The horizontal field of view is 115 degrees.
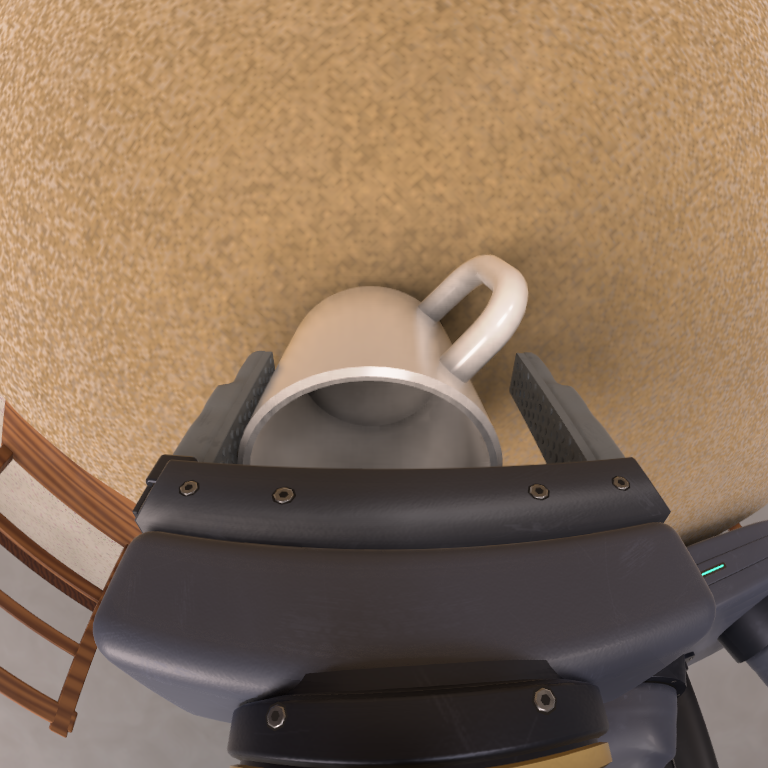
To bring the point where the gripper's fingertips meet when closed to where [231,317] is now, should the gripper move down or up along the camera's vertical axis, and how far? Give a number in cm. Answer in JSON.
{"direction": "up", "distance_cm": 2.8}

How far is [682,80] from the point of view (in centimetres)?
11.0

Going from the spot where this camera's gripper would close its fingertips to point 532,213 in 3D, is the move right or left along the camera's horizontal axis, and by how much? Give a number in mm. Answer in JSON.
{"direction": "right", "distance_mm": 64}

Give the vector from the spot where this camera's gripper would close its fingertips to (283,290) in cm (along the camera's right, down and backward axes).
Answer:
(-5.3, -3.9, -1.0)

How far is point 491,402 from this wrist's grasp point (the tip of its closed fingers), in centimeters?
7.2

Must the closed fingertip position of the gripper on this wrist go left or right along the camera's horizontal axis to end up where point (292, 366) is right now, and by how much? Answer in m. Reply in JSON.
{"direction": "left", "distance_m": 0.032}

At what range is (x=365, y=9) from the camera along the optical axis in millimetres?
108

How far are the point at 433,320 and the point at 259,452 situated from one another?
0.087 metres

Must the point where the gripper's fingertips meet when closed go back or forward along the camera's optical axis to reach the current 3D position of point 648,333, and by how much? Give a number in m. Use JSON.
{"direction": "forward", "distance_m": 0.021}

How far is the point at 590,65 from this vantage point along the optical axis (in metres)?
0.116

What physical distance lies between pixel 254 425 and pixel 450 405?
95mm

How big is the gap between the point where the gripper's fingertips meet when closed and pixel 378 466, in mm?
47

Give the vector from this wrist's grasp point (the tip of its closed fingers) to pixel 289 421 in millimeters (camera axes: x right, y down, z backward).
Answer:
(-46, 22, 1)

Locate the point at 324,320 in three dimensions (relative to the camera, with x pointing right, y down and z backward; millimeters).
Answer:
(-22, -23, -137)

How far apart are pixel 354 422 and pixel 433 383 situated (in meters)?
0.112

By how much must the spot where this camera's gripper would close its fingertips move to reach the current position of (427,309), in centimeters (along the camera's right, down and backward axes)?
(1.3, -2.5, 0.8)

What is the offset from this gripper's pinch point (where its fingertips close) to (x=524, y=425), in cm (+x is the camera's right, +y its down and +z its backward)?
(7.8, 3.0, -5.2)

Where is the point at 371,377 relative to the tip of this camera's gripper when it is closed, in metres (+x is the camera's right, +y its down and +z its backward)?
(-0.008, 0.004, 0.068)

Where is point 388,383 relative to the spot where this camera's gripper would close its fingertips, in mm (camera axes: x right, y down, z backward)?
(-3, 5, -29)

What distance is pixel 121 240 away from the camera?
15.6cm
